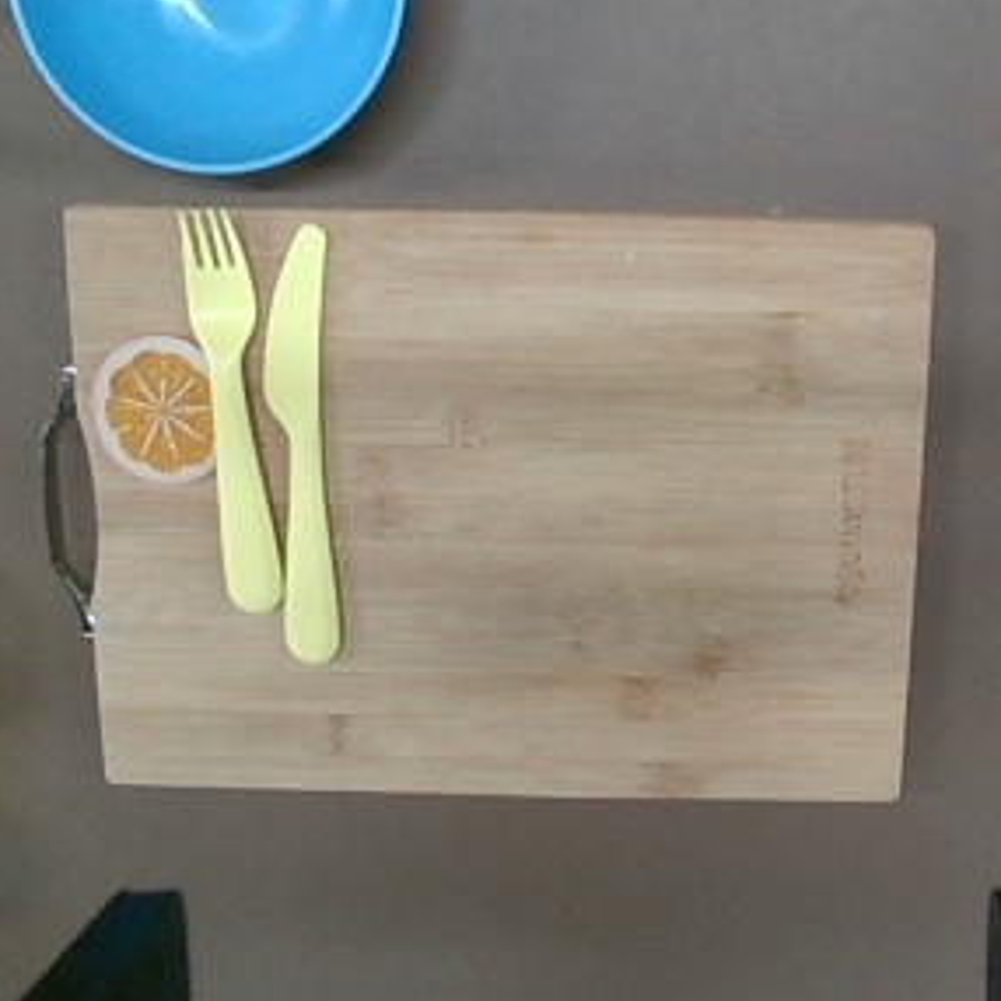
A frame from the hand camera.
To drag the orange @ (155, 393) toward the middle of the image, which side of it do you hold, left or right?
A: left
B: right
B
In a 1x2 grid whose cells are indexed by increasing x, which cell contains the orange @ (155, 393), column 1 or column 0?
A: column 1
B: column 0
B
